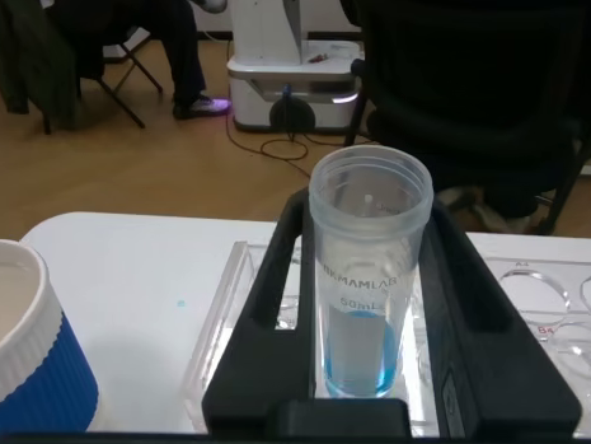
Question: Work out how far pixel x=418, y=10 is from the camera's viewpoint. Answer in cm. Leave out the unit.
Answer: 66.2

Question: Please report the distance between the lens and pixel x=580, y=289. Answer in cm. Leave out the unit.
Answer: 19.2

Question: quick check: pixel x=271, y=24 or pixel x=186, y=332 closer to cam?
Answer: pixel x=186, y=332

Question: Give me the depth of pixel x=129, y=314. Answer in cm. Leave out the unit.
Answer: 26.1

Question: Give me the range from the camera to pixel x=81, y=247. Answer in cm. Leave out the unit.
Answer: 31.1

Question: What's the camera depth reading for pixel x=314, y=94, in cm? Leave out the unit.
Answer: 177.4

Question: What's the distance between pixel x=418, y=10 and pixel x=129, y=314, in cm? Leave out the unit.
Answer: 64.9

